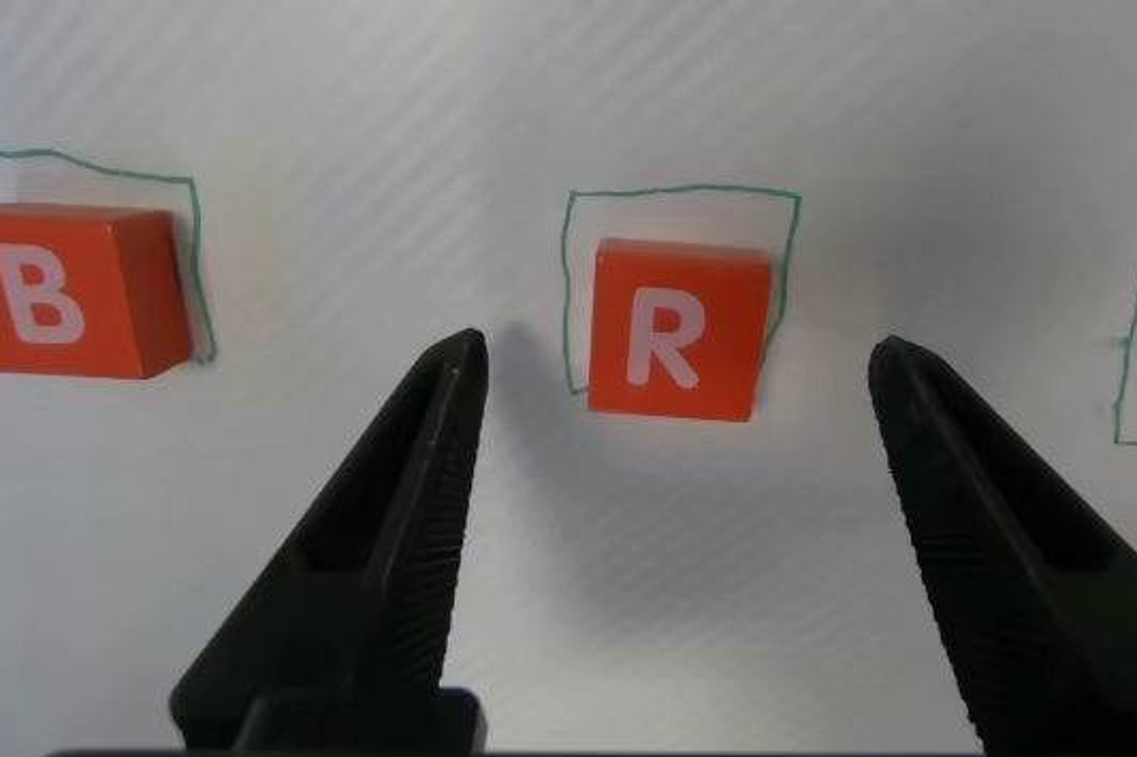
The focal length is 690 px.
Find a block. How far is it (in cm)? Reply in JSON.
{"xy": [69, 284], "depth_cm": 11.8}
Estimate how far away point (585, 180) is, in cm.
12.4
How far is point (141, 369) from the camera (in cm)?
12.4
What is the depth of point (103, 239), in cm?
11.6
